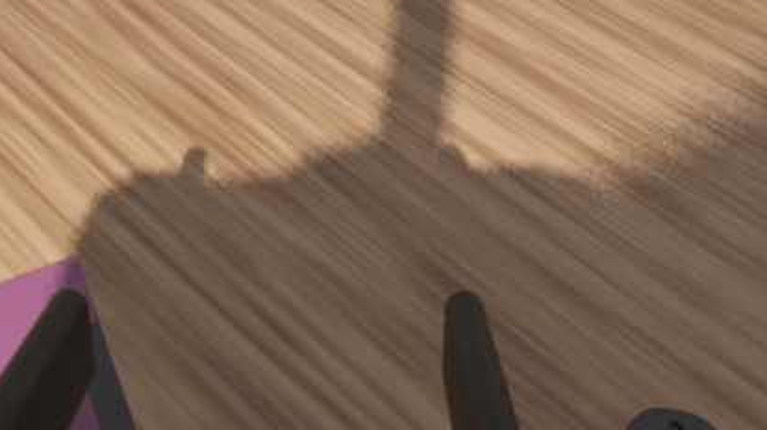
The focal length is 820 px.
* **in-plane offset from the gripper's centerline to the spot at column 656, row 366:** 93 mm to the right, 47 mm down.
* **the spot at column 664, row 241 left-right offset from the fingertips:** 105 mm to the right.
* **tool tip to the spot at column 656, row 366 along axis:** 57 mm.
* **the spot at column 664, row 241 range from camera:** 237 mm.
